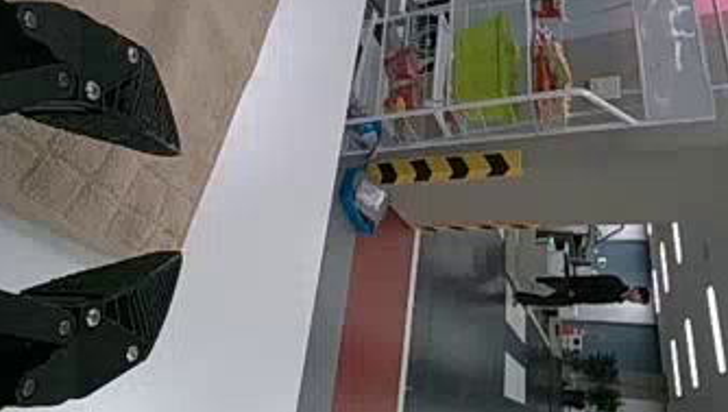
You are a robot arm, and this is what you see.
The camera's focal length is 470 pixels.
<question>depth of the towel @ 94,179
No need to be exact.</question>
<answer>11 inches.</answer>
<question>Out of the surface at 726,90 and the surface at 284,203, which one is the farther away?</question>
<answer>The surface at 726,90.</answer>
<question>Which is the more faraway one, the surface at 290,258 or the surface at 491,304?</question>
<answer>The surface at 491,304.</answer>
<question>Relative to the camera, is the surface at 428,352 farther off than the surface at 20,175? Reply YES or NO.</question>
<answer>YES.</answer>
<question>I'd like the distance from the camera to the surface at 491,158. No need to be exact.</question>
<answer>89 inches.</answer>
<question>how far is the towel @ 94,179 from the surface at 726,90 in real life
No need to be exact.</question>
<answer>84 inches.</answer>
